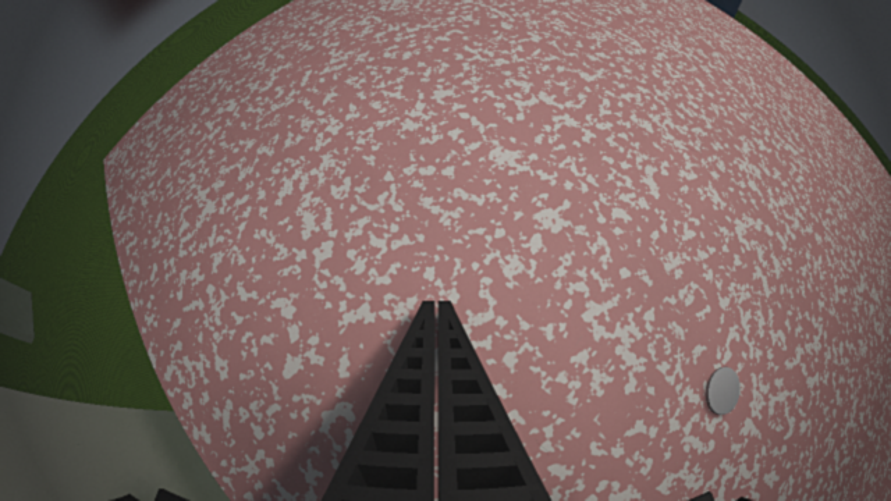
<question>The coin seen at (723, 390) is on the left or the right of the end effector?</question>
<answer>The coin seen at (723, 390)? right.</answer>
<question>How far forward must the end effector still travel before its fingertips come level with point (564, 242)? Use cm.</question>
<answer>Point (564, 242) is 2 cm ahead.</answer>
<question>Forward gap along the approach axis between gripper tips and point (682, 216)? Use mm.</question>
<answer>Around 26 mm forward.</answer>
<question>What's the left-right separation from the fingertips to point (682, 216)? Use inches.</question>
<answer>Something like 4 in right.</answer>
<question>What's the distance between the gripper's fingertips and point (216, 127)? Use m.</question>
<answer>Point (216, 127) is 0.17 m away.</answer>
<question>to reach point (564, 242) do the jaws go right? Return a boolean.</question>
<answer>True</answer>
